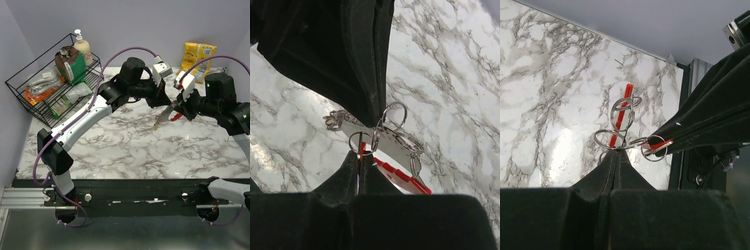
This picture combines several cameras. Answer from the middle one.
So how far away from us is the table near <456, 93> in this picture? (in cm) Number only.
53.2
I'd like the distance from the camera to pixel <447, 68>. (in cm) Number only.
53.6
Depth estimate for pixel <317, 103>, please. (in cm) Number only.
46.7
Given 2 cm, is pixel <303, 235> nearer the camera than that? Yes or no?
No.
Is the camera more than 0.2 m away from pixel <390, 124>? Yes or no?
Yes.
